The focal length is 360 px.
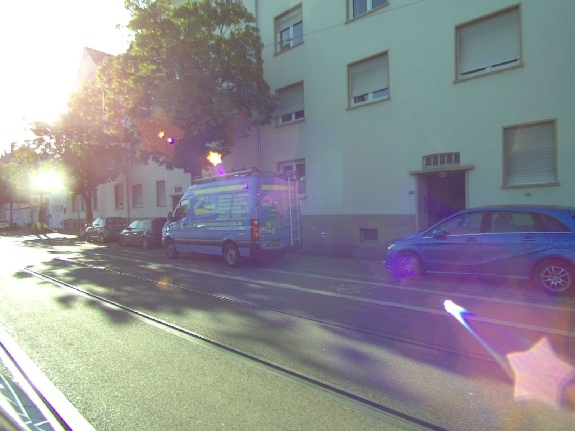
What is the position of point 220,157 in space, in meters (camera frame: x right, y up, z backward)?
(-2.85, 2.41, -15.39)

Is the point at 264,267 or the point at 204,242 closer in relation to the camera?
the point at 264,267

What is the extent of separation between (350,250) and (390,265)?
3.97m

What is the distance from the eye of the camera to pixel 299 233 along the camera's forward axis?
1070 centimetres

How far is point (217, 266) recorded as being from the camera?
10.3 m

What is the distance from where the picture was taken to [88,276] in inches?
350

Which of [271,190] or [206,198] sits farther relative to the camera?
[206,198]

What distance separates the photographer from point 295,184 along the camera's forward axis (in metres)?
10.9

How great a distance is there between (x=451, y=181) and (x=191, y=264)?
10.0 meters

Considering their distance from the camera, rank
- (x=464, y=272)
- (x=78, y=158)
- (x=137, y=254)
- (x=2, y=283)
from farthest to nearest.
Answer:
(x=78, y=158) → (x=137, y=254) → (x=2, y=283) → (x=464, y=272)

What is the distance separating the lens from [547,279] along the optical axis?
20.3 ft

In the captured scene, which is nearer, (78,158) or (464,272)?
(464,272)

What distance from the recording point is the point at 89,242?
22.2 metres

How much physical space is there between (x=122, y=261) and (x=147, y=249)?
16.3 feet

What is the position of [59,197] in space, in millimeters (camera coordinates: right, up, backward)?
(-25176, 1940, -40172)

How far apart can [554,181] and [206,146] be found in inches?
456

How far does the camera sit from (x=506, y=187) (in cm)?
975

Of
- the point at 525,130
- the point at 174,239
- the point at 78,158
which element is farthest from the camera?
the point at 78,158

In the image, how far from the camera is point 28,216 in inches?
2011

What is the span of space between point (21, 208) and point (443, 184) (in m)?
64.0

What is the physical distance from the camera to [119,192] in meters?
29.0

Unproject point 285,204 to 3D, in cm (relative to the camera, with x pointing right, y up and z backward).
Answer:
(-7, 29, -1037)

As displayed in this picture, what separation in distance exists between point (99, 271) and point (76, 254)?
6344 millimetres
